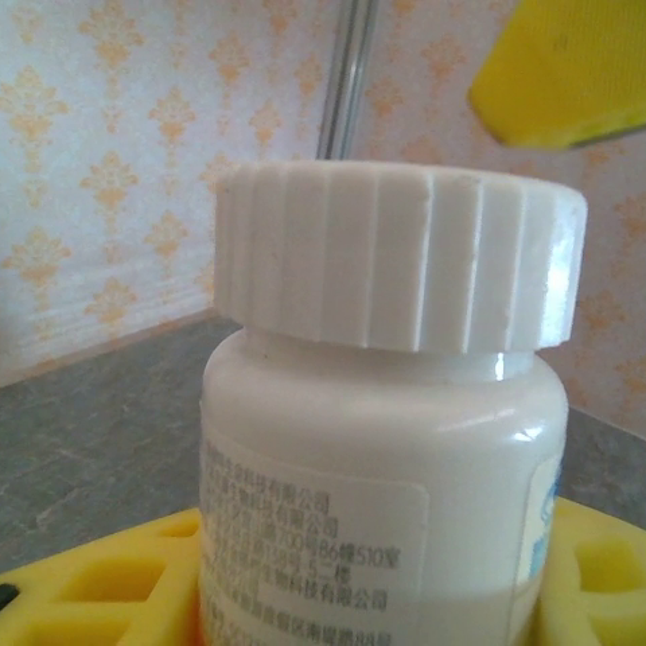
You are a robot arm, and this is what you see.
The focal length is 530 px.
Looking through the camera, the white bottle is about 2 inches away.
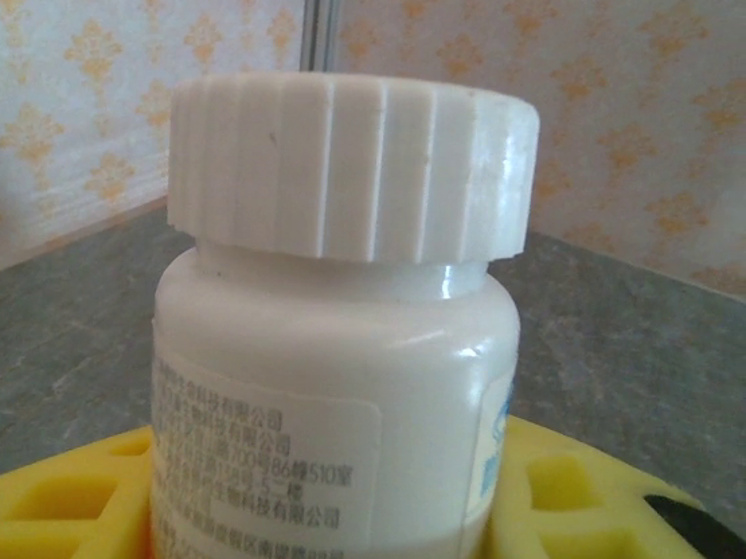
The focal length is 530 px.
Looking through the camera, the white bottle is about 2 inches away.
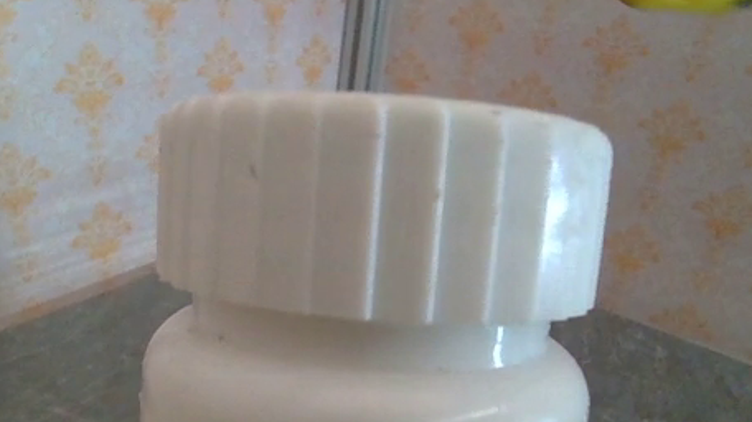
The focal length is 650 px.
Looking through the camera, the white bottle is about 2 inches away.
